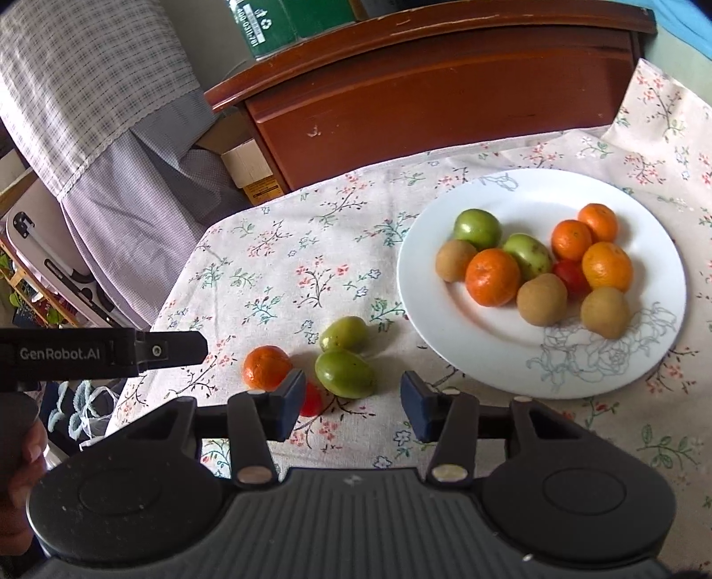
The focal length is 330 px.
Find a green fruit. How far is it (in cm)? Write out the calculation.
Position in the image: (345, 374)
Endpoints: (316, 373), (374, 373)
Apparent span = 374 - 316 = 58 px
Real span ≈ 3.3 cm
Distance from the camera = focal length · real span / apparent span = 330 · 3.3 / 58 = 18.8 cm
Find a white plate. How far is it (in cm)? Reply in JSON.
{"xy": [562, 360], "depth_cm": 14.3}
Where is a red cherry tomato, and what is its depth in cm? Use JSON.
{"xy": [567, 270], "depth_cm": 16.3}
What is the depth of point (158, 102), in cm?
41.9
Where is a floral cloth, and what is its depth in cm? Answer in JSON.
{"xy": [310, 258], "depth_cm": 29.6}
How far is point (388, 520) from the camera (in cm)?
4.5
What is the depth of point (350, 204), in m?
0.33
